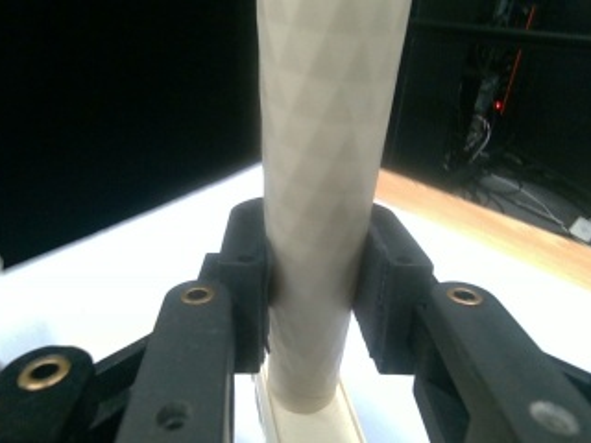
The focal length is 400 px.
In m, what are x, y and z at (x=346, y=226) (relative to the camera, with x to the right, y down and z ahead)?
(0.010, 0.001, 0.082)

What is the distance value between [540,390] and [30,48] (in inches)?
30.21

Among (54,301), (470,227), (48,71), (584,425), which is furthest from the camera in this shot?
(48,71)

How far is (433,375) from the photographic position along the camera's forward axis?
0.07 meters

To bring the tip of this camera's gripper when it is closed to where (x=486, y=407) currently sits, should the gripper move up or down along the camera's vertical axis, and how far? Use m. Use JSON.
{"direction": "down", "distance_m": 0.018}

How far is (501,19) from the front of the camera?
1.66m

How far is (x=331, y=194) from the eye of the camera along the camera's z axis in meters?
0.08

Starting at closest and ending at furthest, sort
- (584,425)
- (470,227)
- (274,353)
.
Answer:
(584,425) < (274,353) < (470,227)

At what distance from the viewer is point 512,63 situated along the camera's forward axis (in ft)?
5.61

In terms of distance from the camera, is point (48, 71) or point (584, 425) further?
point (48, 71)

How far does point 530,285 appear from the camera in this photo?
34.4 cm

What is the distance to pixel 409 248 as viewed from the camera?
0.271 feet

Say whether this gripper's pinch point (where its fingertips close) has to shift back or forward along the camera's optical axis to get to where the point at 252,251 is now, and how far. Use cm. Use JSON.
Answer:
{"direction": "back", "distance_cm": 3.1}

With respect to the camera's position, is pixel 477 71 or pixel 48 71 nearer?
pixel 48 71

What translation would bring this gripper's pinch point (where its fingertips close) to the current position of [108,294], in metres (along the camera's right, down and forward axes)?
(-0.162, 0.055, 0.219)

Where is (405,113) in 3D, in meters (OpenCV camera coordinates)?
(0.364, -0.360, 1.356)

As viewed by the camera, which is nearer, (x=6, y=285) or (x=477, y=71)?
(x=6, y=285)

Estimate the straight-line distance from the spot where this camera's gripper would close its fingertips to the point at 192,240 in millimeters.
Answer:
300

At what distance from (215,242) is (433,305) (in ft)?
1.10

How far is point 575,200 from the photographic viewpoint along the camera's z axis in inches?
63.73

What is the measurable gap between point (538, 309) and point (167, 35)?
74.5 centimetres

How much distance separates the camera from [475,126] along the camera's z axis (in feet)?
5.77

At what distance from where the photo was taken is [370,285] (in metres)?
0.09

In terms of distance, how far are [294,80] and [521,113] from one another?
1981 millimetres

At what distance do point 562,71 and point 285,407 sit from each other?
1.83 m

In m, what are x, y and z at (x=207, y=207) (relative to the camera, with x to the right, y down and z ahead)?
(-0.099, -0.015, 0.446)
